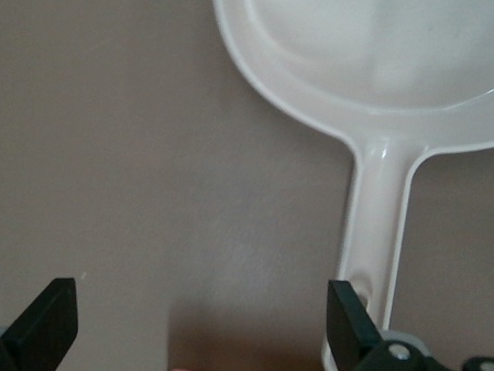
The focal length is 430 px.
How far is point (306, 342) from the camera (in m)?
0.325
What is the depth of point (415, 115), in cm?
26.0
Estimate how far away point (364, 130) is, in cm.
24.9
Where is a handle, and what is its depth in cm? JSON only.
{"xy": [385, 164], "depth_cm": 23.7}
